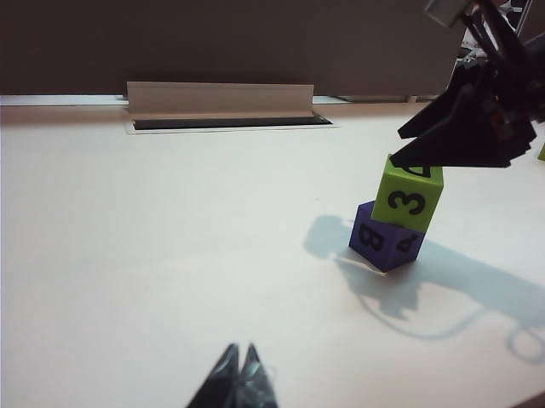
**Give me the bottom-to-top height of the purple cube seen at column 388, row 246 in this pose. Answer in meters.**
It's 0.047 m tall.

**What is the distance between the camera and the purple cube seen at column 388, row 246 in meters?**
It's about 0.363 m away.

